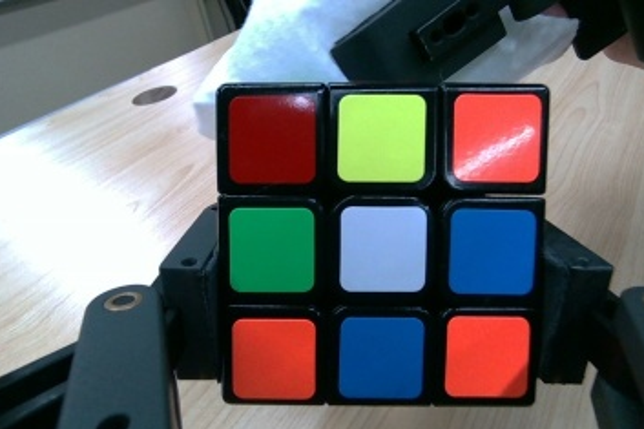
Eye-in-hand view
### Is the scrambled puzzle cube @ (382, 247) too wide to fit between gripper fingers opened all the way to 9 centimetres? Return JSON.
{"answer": false}

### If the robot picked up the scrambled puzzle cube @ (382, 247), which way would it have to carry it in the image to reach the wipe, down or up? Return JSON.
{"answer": "up"}

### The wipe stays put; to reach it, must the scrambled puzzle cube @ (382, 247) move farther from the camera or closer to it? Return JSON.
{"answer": "farther"}

